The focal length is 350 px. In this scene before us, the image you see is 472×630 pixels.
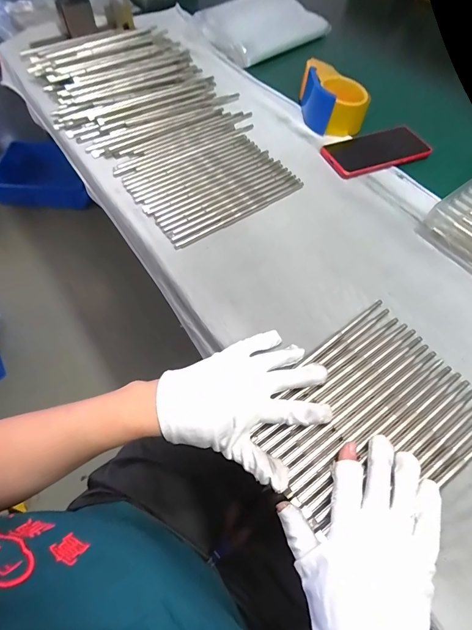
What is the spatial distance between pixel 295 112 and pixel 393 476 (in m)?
0.572

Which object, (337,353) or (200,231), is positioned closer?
(337,353)

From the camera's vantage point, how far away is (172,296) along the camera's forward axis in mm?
437

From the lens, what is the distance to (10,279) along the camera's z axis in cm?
140.3

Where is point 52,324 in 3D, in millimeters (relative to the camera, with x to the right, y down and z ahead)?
(-786, 41, 1511)

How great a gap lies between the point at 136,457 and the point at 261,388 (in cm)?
23.9

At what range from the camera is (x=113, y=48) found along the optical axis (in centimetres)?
62.8

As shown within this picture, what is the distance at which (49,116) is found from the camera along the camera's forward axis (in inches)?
22.85

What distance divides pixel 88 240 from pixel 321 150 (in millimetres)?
1211

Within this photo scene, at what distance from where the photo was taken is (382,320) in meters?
0.395

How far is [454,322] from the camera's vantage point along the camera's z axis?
39.1 centimetres

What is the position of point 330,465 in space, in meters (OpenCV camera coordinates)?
(0.083, 0.132, 0.310)

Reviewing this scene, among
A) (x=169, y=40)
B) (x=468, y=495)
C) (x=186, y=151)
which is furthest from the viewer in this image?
(x=169, y=40)

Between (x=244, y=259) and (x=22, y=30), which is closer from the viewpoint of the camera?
(x=244, y=259)

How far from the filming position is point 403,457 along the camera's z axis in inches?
12.03

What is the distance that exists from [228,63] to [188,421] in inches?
26.83

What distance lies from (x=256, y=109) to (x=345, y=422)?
537 millimetres

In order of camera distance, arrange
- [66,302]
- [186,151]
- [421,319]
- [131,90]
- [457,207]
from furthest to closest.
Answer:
[66,302]
[131,90]
[186,151]
[457,207]
[421,319]

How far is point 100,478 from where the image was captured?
45.6cm

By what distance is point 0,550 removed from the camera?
0.626 ft

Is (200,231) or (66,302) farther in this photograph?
(66,302)

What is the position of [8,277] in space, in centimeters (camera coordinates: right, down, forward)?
(-90.5, -14.9, 139.9)

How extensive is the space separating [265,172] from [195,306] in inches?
9.96
